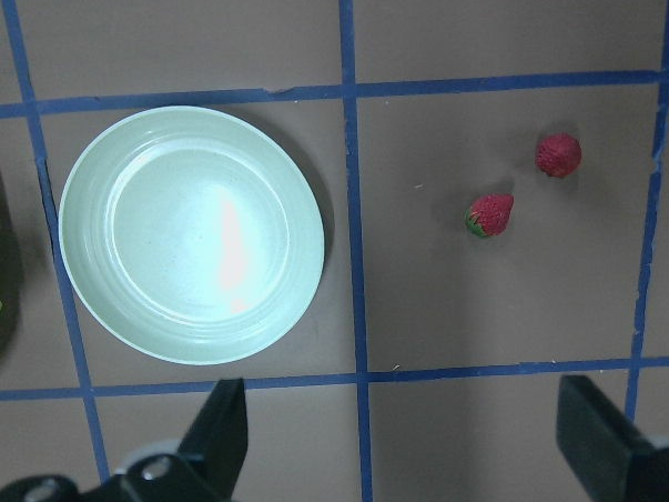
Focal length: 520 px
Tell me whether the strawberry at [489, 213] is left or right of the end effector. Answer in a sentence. To center on the strawberry at [489, 213], the arm must translate right.
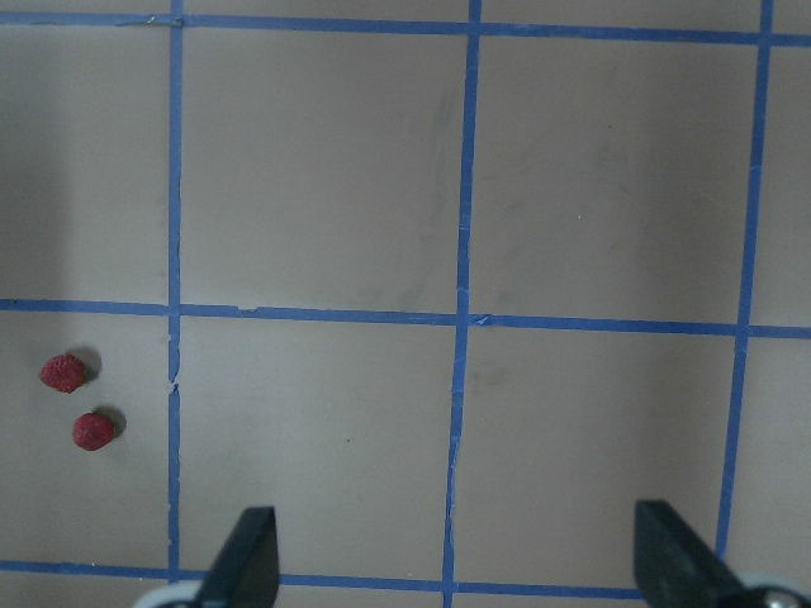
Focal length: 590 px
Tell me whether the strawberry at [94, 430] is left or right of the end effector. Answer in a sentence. To center on the strawberry at [94, 430], the arm must translate left.
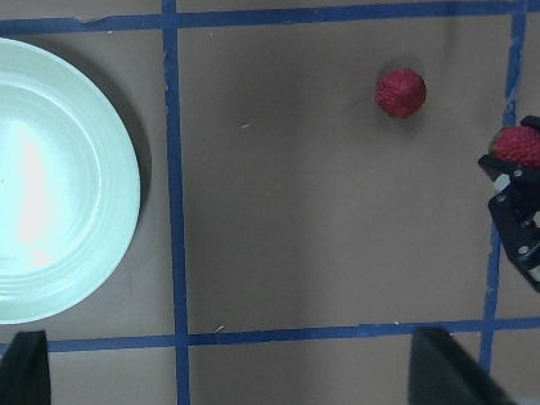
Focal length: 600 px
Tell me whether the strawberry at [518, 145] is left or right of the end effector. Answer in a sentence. To center on the strawberry at [518, 145], the arm must translate right.
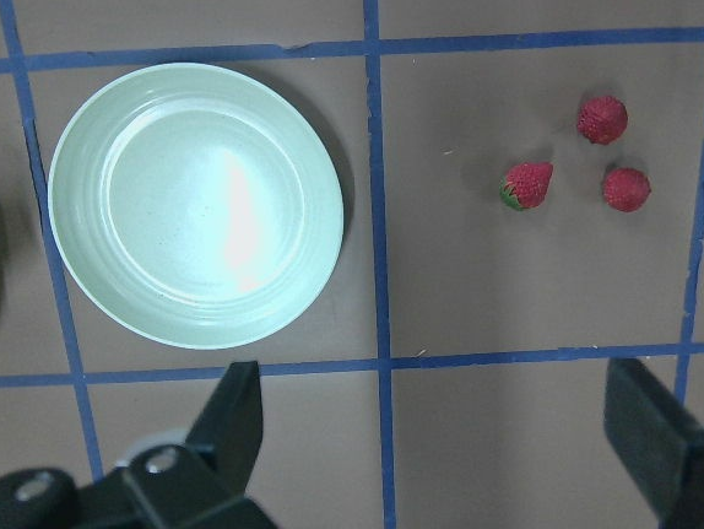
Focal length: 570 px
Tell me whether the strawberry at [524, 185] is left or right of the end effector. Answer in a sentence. To center on the strawberry at [524, 185], the arm must translate right.
